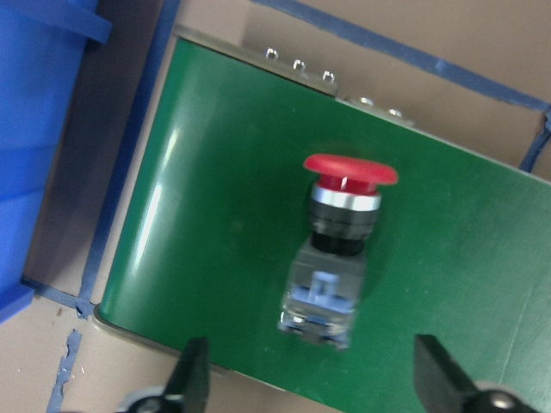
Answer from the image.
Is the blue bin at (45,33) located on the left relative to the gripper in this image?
Yes
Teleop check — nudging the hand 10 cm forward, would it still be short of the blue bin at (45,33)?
No
